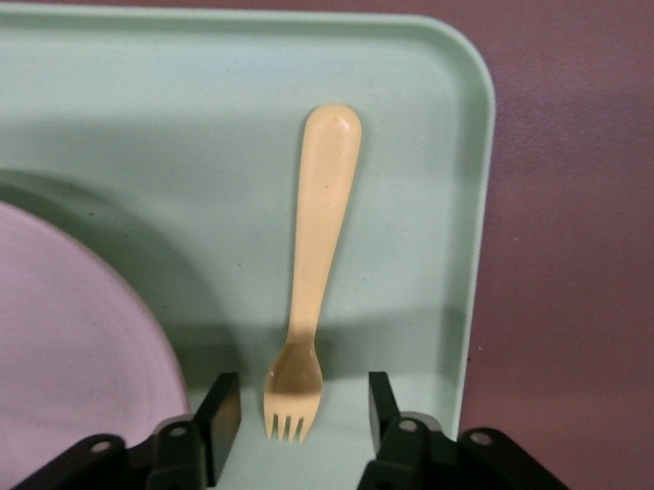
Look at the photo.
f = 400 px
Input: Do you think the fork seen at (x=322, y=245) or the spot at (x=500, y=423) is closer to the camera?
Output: In this photo, of the fork seen at (x=322, y=245) and the spot at (x=500, y=423), the one closer to the camera is the fork seen at (x=322, y=245).
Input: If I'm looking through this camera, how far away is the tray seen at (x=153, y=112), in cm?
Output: The tray seen at (x=153, y=112) has a depth from the camera of 15.0 cm.
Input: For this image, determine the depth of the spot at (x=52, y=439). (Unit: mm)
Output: In camera coordinates, the spot at (x=52, y=439) has a depth of 183 mm.
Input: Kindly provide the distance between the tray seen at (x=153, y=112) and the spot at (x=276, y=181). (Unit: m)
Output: Measured point to point, the tray seen at (x=153, y=112) and the spot at (x=276, y=181) are 0.053 m apart.
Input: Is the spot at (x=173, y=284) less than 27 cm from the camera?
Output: yes
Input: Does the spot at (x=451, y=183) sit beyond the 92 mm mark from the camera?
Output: yes
